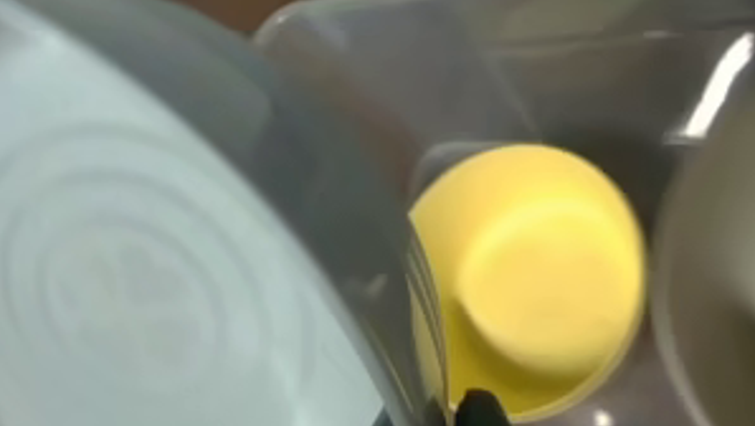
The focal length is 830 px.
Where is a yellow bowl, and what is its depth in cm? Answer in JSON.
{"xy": [523, 216], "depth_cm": 39.8}
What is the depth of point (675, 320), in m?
0.27
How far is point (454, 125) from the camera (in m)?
0.43
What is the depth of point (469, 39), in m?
0.35
